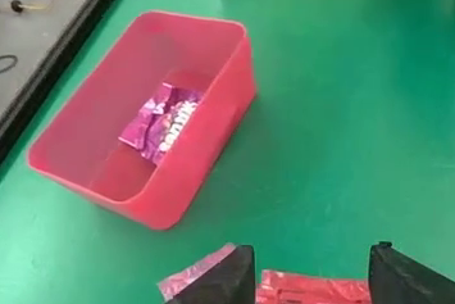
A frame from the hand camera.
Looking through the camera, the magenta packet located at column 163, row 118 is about 38.9 centimetres away.
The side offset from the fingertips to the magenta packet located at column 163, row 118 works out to 11.6 centimetres left.
